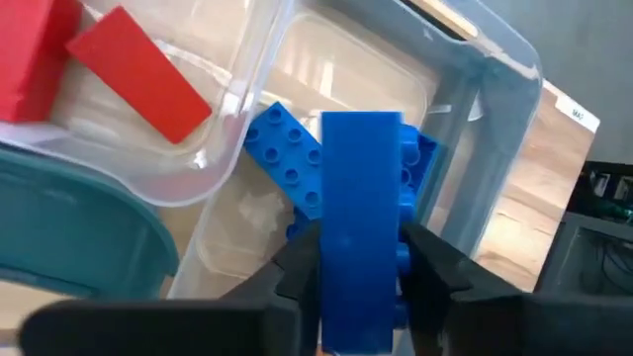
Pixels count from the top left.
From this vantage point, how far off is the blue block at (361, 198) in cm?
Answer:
Estimated at 7.9cm.
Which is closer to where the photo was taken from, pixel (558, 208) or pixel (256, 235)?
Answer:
Pixel (256, 235), I think.
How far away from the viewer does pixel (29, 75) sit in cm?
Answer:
It's 13.4cm away.
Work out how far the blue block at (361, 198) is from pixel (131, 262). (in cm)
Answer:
That's roughly 16.4cm.
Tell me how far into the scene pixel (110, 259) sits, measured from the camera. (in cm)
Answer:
Around 18.1cm.
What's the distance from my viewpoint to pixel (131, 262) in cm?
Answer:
Looks like 18.4cm.
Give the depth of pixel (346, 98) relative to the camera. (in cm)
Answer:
Approximately 22.3cm.
